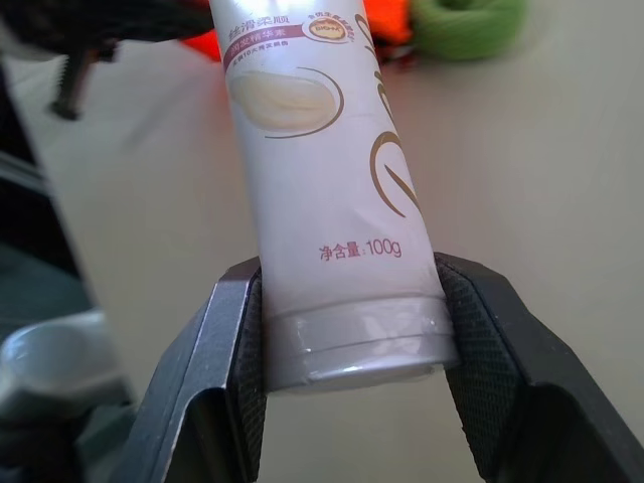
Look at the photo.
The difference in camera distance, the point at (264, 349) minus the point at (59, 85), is -12.0 cm.
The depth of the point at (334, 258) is 7.8 cm.
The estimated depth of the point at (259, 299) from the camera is 8.2 cm.
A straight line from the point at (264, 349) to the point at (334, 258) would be 2.3 cm long.
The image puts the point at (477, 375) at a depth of 6.9 cm.
